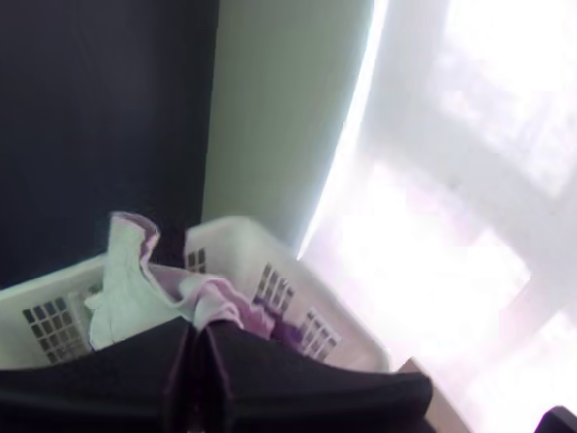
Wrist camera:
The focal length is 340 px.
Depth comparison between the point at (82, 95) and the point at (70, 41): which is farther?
The point at (82, 95)
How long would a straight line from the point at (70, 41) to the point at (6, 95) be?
Around 22.8 centimeters
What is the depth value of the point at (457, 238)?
Around 59.6 centimeters
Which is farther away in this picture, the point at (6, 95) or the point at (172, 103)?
The point at (172, 103)
